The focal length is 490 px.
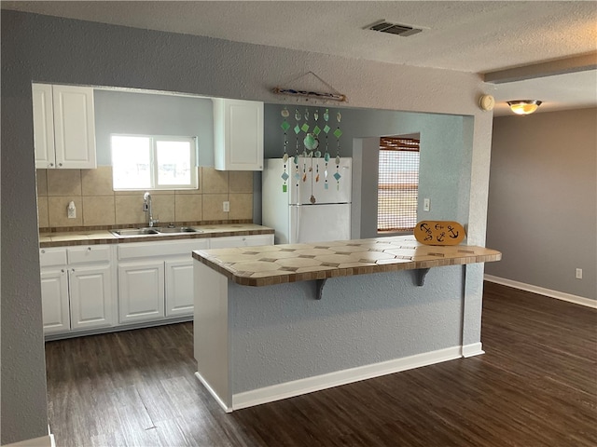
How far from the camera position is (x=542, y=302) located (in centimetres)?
552

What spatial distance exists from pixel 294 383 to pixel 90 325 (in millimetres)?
2026

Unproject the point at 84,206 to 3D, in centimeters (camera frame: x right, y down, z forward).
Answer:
(-201, -16, 463)

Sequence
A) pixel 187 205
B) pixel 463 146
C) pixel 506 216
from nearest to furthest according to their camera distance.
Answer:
pixel 463 146, pixel 187 205, pixel 506 216

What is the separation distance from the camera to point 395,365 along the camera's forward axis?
3.62 metres

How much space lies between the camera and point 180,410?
2.98 metres

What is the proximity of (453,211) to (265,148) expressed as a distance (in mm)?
2420

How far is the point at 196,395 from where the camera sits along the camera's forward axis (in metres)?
3.17

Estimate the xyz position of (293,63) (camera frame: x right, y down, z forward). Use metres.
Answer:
(-0.03, -0.97, 2.97)

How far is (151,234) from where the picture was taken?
4.79 metres

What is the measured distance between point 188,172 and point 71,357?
2.21 m

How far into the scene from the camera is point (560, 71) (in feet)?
10.6

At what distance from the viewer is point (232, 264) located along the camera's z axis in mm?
2979

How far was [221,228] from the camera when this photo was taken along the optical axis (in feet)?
16.6

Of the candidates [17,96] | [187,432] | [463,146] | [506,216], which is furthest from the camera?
[506,216]

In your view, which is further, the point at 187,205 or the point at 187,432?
the point at 187,205

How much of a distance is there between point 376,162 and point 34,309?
4.74 m

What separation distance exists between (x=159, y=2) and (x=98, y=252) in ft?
8.64

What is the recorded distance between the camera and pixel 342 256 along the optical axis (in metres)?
3.28

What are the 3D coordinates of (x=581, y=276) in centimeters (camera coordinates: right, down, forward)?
(315, 59, 547)

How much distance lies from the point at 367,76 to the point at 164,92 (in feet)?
4.31

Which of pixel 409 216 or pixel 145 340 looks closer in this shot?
pixel 145 340

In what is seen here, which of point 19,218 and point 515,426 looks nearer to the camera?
point 19,218
